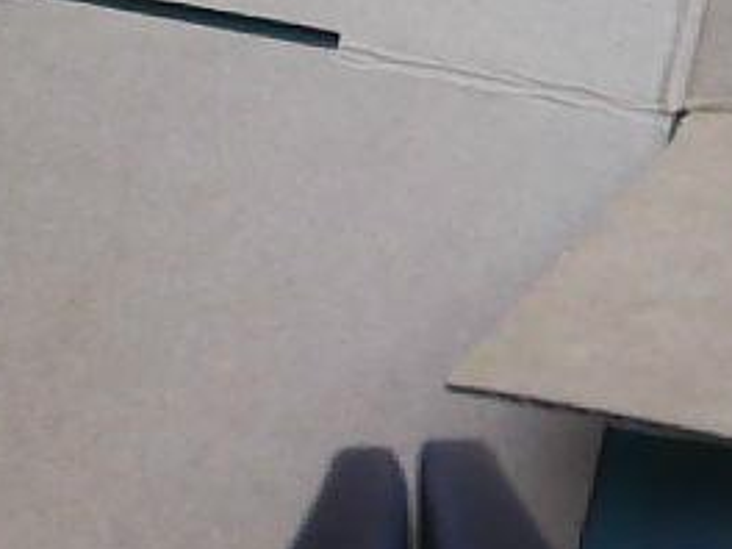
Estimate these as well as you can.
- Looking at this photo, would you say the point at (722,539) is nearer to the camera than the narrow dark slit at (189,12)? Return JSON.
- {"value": true}
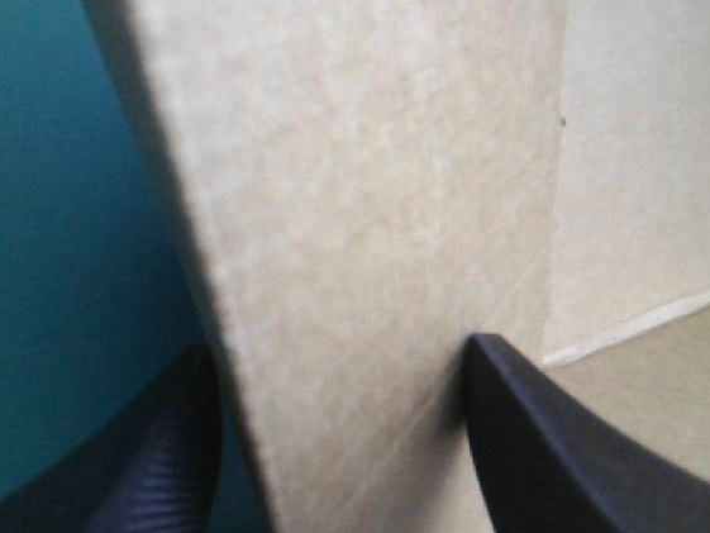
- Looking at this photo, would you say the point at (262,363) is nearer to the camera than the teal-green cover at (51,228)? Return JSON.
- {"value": true}
